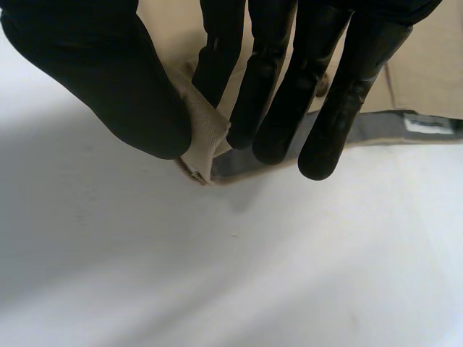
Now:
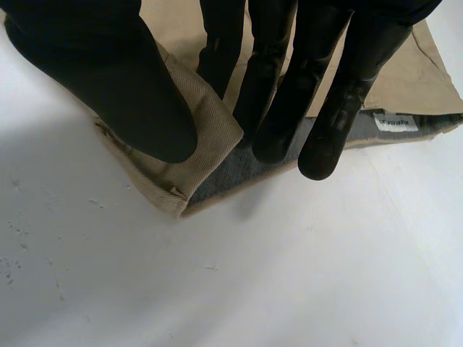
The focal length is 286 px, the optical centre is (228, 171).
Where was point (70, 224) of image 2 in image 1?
[126, 186]
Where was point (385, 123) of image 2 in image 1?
[416, 123]
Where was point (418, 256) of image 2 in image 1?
[431, 255]
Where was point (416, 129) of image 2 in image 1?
[450, 132]
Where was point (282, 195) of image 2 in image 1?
[304, 182]
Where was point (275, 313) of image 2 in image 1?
[285, 282]
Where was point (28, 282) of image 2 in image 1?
[94, 227]
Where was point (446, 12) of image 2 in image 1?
out of view
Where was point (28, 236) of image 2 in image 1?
[95, 192]
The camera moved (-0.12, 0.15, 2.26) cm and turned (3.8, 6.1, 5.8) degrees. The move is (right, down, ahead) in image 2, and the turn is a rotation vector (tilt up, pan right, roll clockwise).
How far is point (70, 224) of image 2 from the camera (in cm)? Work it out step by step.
Match in image 1: (126, 186)
Lens distortion: small
Without the rotation = (126, 186) rotated by (-3.8, -6.1, -5.8) degrees = (93, 219)
Shift in x = 93 − 70 = 23 px
Pixels from centre = 93 − 228 = -135 px
Depth = (focal length × move right − pixels from centre × move ahead) ÷ shift = (286 × (-0.12) − (-135) × 2.26) ÷ 23 = (-34.32 − (-305.1)) ÷ 23 = 270.78 ÷ 23 = 11.8 cm
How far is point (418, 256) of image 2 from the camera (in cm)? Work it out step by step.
Match in image 1: (431, 255)
Lens distortion: small
Without the rotation = (431, 255) rotated by (-3.8, -6.1, -5.8) degrees = (399, 251)
Shift in x = 399 − 418 = -19 px
Pixels from centre = 399 − 228 = 171 px
Depth = (focal length × move right − pixels from centre × move ahead) ÷ shift = (286 × (-0.12) − 171 × 2.26) ÷ (-19) = (-34.32 − 386.46) ÷ (-19) = -420.78 ÷ (-19) = 22.1 cm
